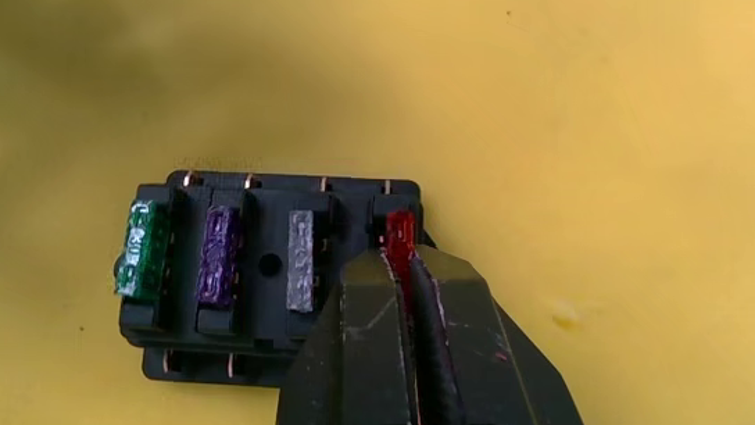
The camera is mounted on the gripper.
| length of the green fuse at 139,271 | 21 millimetres |
